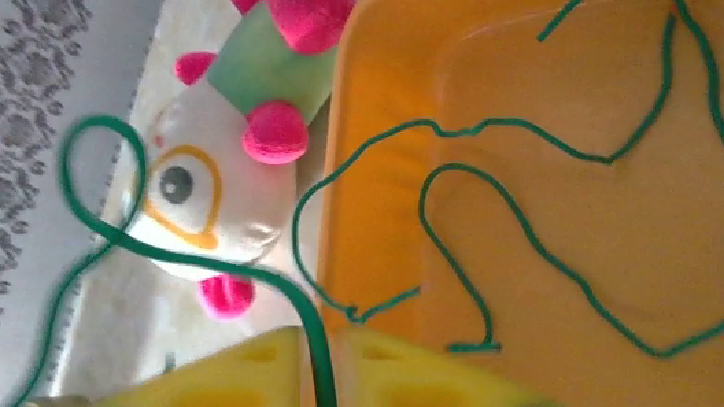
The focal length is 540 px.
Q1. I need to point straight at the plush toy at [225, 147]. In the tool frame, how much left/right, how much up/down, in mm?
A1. left 49; down 51

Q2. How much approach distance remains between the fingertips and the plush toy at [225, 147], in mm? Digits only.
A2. 190

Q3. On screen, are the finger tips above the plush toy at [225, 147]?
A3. no

